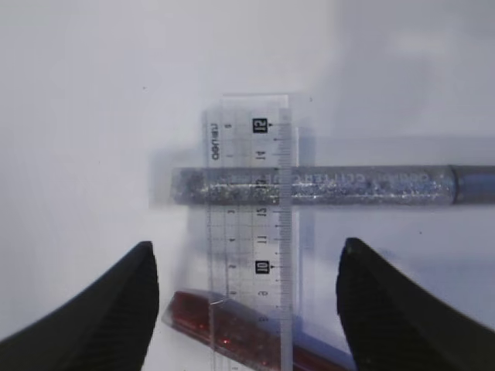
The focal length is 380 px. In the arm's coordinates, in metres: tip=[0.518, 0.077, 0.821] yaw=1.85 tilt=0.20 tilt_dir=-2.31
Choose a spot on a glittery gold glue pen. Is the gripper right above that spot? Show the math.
Glittery gold glue pen: at (309, 186)
Where the gripper would land: (248, 231)
Offset right in the picture: about 0.021 m
Offset up in the picture: about 0.017 m
Picture right, in the arm's axes = (cos(yaw), sin(yaw)) = (cos(1.85), sin(1.85)) = (-0.276, 0.961)
Picture up, in the arm's axes = (-sin(yaw), cos(yaw)) = (-0.961, -0.276)
Move = offset right * picture right + offset up * picture up = 0.021 * (-0.276, 0.961) + 0.017 * (-0.961, -0.276) = (-0.022, 0.015) m
Goal = tip + move = (0.518, 0.077) + (-0.022, 0.015) = (0.496, 0.092) m
Length of the move = sqrt((-0.022)^2 + 0.015^2) = 0.027 m
Lined up (within 0.02 m)? 0.027 >= 0.02, so no
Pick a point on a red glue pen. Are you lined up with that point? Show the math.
Red glue pen: at (240, 336)
Where the gripper would land: (248, 231)
Offset right in the picture: about -0.003 m
Offset up in the picture: about -0.043 m
Picture right, in the arm's axes = (cos(yaw), sin(yaw)) = (cos(1.85), sin(1.85)) = (-0.276, 0.961)
Picture up, in the arm's axes = (-sin(yaw), cos(yaw)) = (-0.961, -0.276)
Move = offset right * picture right + offset up * picture up = -0.003 * (-0.276, 0.961) + (-0.043) * (-0.961, -0.276) = (0.042, 0.009) m
Goal = tip + move = (0.518, 0.077) + (0.042, 0.009) = (0.560, 0.086) m
Length of the move = sqrt(0.042^2 + 0.009^2) = 0.043 m
Lined up (within 0.02 m)? 0.043 >= 0.02, so no
